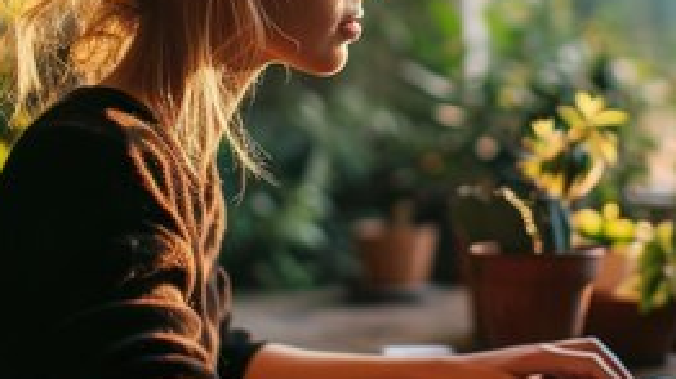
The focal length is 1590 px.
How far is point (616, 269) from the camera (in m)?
2.32
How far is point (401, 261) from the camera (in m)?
3.15
